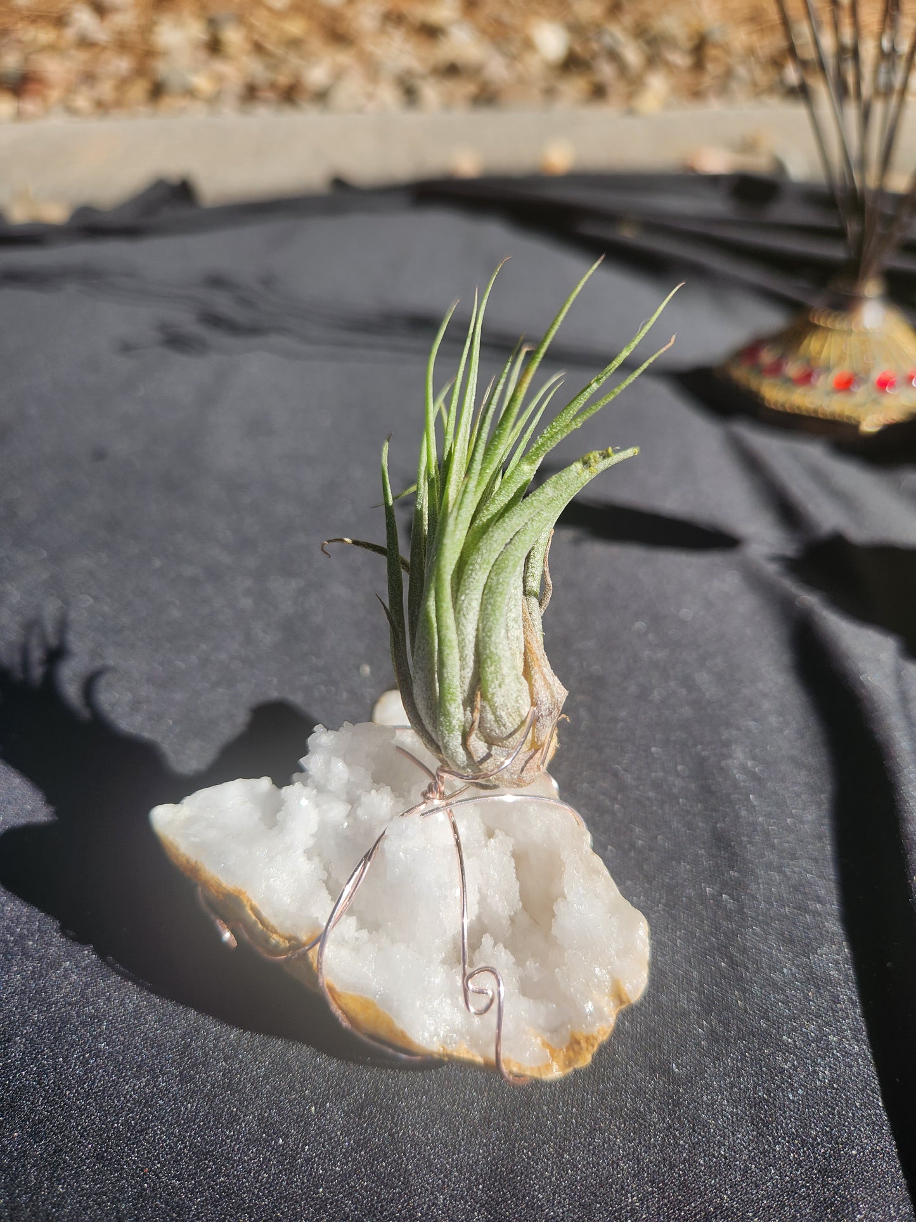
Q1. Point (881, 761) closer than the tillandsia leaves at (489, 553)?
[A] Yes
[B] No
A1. [B]

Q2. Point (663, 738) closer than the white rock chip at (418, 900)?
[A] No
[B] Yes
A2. [A]

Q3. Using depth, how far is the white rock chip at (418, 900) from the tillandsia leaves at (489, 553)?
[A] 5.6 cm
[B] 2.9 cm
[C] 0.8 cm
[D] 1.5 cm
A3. [A]

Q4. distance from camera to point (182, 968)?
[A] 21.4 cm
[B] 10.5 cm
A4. [A]

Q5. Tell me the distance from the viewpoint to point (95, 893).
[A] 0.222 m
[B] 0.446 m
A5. [A]

